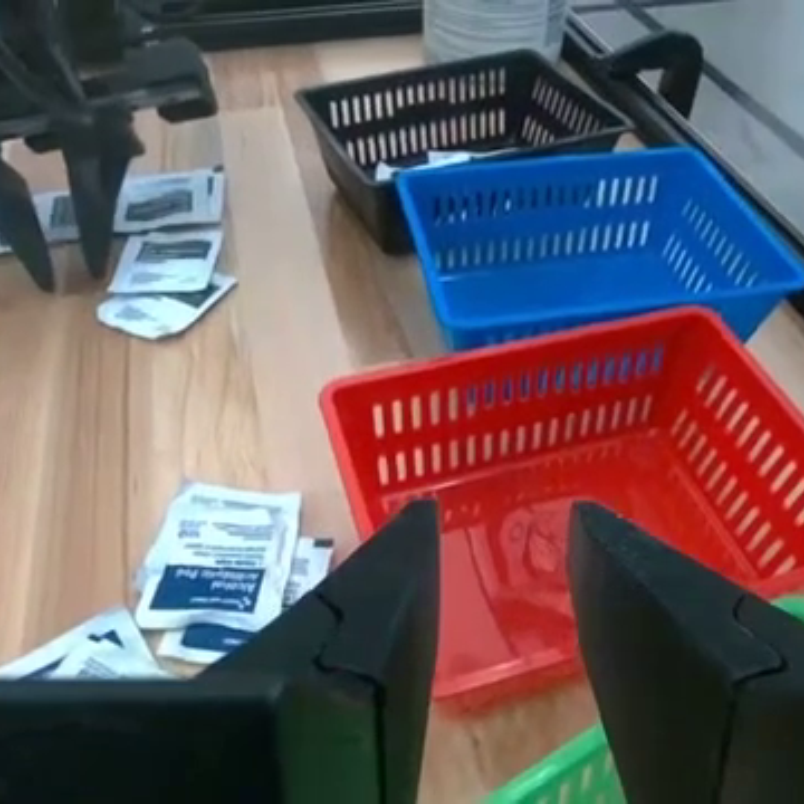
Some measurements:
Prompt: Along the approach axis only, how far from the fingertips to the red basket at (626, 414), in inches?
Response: The red basket at (626, 414) is 7.0 in ahead.

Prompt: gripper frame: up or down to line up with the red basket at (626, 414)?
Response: In gripper coordinates, pointing straight at the red basket at (626, 414) requires the gripper to move down.

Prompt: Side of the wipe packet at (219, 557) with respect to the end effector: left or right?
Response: It's left for the wipe packet at (219, 557).

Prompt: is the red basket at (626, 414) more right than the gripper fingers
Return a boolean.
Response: true

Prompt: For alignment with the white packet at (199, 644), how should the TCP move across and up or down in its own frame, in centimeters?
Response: To center the white packet at (199, 644) on the tool axis, the gripper moves 8.8 cm left and 10.2 cm down.

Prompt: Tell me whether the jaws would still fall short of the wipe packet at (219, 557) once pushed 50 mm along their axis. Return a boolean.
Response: true

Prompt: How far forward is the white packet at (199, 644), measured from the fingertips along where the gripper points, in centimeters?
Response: Still 9.8 cm.

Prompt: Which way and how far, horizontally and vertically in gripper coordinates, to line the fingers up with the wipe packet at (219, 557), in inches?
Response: Aligning the claw with the wipe packet at (219, 557) in gripper coordinates takes 3.5 in left and 3.4 in down.

